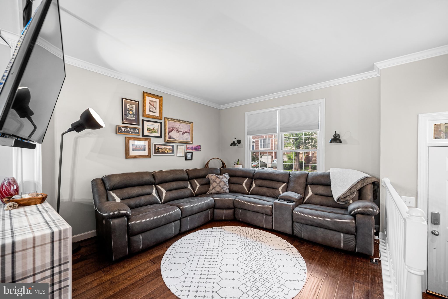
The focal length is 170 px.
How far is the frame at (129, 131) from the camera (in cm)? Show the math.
Edge pixels: (116, 129), (140, 131)
Actual span ≈ 45.2 cm
Apparent span = √((140 - 116)² + (131 - 129)²) = 24 px
Depth = focal length · actual span / apparent span = 170 · 45.2 / 24 = 320.2 cm
